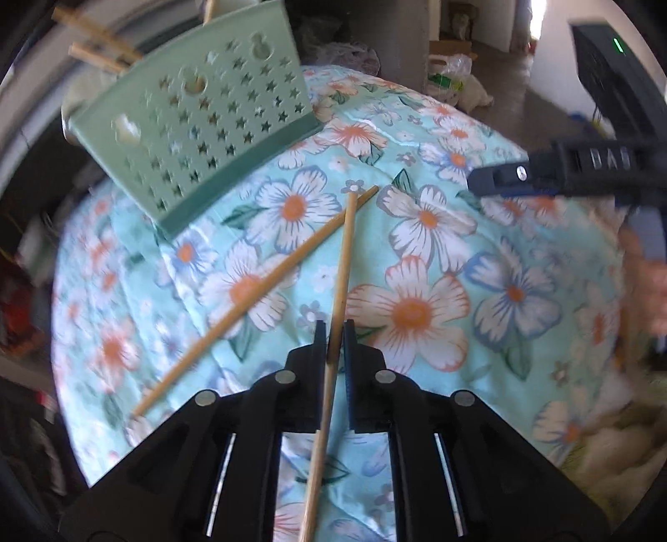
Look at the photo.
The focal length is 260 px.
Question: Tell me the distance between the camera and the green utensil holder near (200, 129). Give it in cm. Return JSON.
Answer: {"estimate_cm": 15.7}

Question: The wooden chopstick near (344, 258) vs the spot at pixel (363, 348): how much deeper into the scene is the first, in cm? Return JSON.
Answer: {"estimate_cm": 5.4}

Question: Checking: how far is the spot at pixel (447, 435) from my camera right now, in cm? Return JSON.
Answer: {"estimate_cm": 6.0}

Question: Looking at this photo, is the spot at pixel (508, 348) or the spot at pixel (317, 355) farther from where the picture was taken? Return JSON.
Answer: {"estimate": "spot at pixel (508, 348)"}

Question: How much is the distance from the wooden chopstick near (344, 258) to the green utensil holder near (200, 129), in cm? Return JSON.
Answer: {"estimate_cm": 14.8}

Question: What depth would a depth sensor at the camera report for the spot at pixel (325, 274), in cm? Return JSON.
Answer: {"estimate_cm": 15.2}

